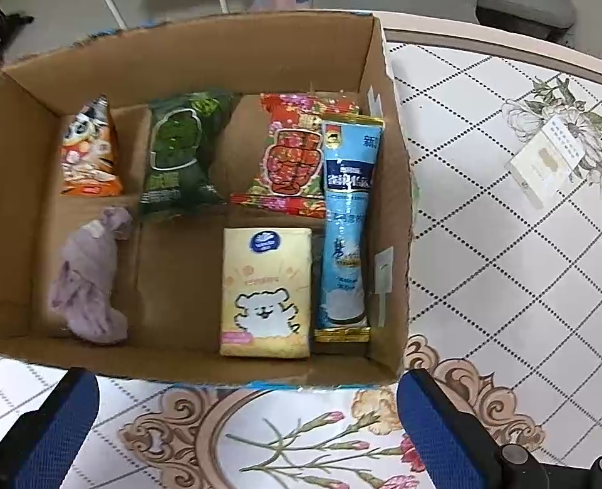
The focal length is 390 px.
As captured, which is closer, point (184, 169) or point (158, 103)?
point (184, 169)

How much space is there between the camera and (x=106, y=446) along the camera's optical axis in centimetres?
29.8

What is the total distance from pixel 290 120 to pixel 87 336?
0.803 feet

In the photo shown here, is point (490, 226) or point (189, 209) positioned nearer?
point (189, 209)

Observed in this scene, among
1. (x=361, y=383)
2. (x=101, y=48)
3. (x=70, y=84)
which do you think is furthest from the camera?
(x=70, y=84)

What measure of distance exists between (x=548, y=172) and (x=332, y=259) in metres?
0.25

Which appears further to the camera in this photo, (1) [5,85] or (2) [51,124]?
(2) [51,124]

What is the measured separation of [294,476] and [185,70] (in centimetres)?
36.8

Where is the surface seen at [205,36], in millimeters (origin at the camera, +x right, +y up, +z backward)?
(-69, 164, -263)

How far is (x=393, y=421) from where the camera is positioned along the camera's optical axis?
30.3 centimetres

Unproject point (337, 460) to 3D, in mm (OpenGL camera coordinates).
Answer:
(37, -185, -297)

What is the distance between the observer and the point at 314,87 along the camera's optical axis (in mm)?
340

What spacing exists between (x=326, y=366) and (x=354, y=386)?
51mm

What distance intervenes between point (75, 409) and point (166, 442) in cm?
25.9

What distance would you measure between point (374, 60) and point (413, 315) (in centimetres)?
20.9

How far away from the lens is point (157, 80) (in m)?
0.31

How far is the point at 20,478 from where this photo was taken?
0.05 meters

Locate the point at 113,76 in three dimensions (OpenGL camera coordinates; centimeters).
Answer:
(-16.4, 15.6, -29.8)

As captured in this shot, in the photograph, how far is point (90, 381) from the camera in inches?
3.84

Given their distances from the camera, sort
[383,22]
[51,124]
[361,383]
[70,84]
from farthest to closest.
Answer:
[383,22]
[51,124]
[70,84]
[361,383]

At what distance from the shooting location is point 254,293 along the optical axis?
0.27 meters

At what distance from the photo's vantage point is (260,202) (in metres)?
0.30

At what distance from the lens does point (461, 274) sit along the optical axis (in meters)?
0.33
